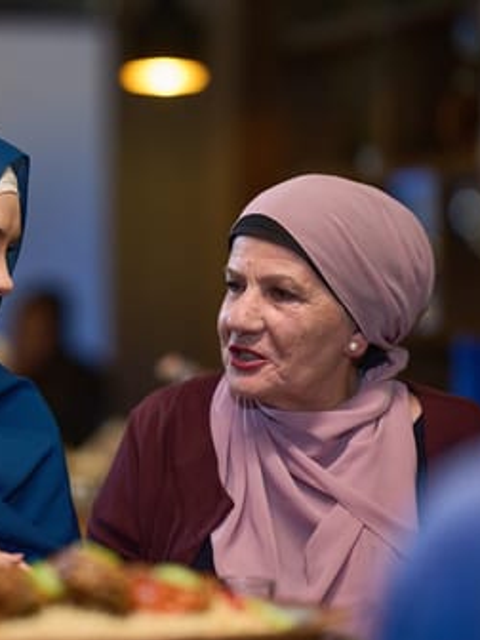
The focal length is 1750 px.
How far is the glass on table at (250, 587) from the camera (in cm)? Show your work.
Opposite edges: (217, 576), (275, 587)
Actual size ≈ 7.1 cm
Apparent size = sqrt((275 - 217)^2 + (587 - 576)^2) = 59 px
Distance = focal length * actual size / apparent size = 1750 * 7.1 / 59 = 210.6 cm
